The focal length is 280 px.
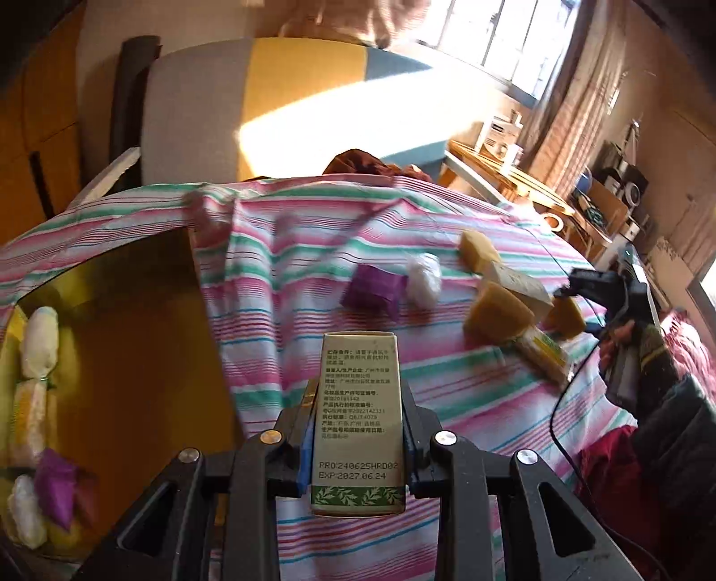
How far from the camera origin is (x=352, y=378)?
101 millimetres

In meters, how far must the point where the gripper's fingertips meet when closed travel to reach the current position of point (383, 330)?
0.15

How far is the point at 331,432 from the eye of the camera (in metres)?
0.09

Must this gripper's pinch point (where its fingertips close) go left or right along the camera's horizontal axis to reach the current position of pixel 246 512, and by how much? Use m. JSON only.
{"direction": "left", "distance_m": 0.024}

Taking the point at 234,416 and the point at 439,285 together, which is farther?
the point at 439,285

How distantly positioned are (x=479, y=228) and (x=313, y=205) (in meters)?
0.33

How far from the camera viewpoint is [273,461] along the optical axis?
69 mm

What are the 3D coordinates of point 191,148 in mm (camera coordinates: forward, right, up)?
(665, -541, 541)

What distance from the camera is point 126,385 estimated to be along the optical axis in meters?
0.18

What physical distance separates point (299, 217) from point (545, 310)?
0.37 metres

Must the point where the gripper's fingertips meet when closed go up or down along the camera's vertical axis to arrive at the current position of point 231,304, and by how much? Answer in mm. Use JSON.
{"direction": "up", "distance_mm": 43}

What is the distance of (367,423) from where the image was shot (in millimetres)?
89

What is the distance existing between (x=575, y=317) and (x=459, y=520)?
1.350 ft

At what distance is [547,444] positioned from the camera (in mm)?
217

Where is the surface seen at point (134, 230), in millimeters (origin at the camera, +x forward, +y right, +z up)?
(298, -331, 123)

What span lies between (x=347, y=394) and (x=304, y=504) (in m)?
0.13

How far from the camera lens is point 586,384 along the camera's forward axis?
284 mm

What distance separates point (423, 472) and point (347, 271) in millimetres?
270

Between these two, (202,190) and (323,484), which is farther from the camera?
(202,190)

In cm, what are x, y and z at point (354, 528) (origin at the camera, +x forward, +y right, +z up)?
(14.7, -0.1, -15.0)

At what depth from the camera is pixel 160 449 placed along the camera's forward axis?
154 millimetres

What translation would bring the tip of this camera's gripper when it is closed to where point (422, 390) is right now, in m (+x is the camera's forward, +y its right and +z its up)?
(0.107, 0.060, -0.036)

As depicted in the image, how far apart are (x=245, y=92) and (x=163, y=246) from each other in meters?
0.74

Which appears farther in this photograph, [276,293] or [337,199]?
[337,199]

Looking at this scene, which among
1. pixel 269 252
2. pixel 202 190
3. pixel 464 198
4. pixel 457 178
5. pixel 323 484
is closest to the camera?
pixel 323 484

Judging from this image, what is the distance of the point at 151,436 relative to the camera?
15.8cm

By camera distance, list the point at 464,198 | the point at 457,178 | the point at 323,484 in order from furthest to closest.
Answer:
1. the point at 457,178
2. the point at 464,198
3. the point at 323,484
